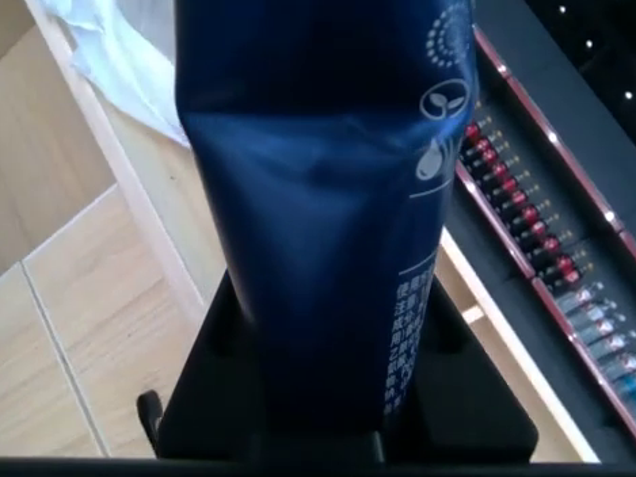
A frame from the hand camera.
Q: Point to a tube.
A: (330, 198)
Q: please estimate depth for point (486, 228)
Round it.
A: About 212 centimeters
